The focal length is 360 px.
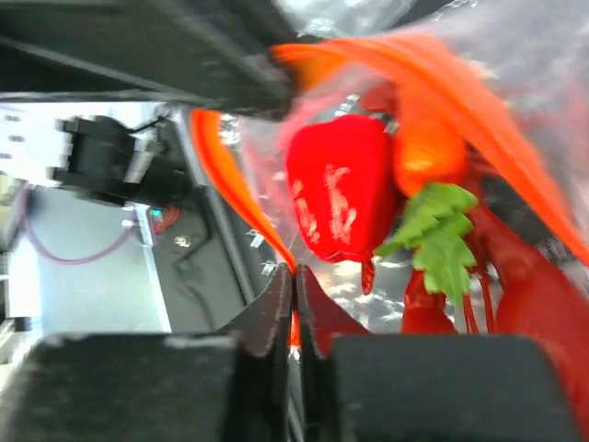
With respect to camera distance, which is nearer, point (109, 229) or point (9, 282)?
point (109, 229)

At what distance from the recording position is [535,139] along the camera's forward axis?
0.851 feet

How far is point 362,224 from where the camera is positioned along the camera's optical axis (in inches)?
7.99

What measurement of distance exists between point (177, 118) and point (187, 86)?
1.522 feet

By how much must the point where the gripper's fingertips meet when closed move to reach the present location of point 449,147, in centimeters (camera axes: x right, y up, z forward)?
(8.4, 6.1, 4.6)

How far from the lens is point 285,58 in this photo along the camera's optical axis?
0.07 meters

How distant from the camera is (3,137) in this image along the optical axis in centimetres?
31.8

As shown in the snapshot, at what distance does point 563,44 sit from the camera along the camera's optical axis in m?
0.26

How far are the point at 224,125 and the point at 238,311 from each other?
0.23 metres

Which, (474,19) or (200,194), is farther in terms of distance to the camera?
(200,194)

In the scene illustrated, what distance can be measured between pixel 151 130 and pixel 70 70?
0.49 metres

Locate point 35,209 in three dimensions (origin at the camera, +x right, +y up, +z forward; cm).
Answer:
(-54.7, 3.2, 74.1)

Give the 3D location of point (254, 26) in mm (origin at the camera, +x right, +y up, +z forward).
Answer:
(-8, 37, 66)

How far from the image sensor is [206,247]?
0.43 m

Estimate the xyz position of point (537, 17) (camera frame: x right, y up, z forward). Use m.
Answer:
(0.182, 0.158, 0.271)

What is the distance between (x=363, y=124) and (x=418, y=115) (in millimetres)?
32

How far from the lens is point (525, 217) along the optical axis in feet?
0.84

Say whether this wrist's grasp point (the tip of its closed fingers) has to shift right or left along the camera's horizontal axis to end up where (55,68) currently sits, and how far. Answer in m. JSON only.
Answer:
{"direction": "left", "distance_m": 0.052}

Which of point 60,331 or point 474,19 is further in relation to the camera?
point 60,331

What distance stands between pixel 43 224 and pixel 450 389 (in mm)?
854

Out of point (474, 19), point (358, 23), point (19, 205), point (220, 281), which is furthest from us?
point (19, 205)

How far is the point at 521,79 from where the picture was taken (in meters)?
0.27

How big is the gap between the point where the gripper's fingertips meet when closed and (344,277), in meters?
0.18

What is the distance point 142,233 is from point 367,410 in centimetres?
53.2

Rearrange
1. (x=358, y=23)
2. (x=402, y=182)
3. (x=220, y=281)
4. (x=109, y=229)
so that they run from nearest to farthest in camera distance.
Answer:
(x=402, y=182) → (x=358, y=23) → (x=220, y=281) → (x=109, y=229)

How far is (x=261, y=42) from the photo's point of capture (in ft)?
0.23

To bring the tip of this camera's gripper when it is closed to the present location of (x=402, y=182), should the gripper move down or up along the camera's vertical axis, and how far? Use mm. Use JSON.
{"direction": "up", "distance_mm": 44}
